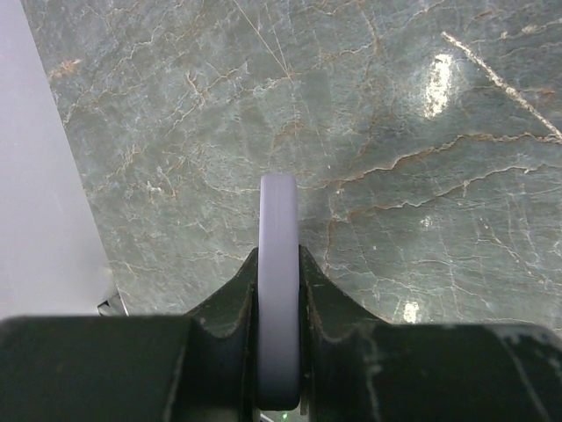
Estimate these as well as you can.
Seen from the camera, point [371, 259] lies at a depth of 19cm.
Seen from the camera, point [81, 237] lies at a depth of 45cm.
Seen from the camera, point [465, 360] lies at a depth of 3cm.
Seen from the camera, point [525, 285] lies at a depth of 15cm.
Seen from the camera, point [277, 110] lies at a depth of 19cm.
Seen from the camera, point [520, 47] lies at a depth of 12cm.
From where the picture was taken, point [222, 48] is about 19cm away.
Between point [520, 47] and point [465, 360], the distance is 13cm.
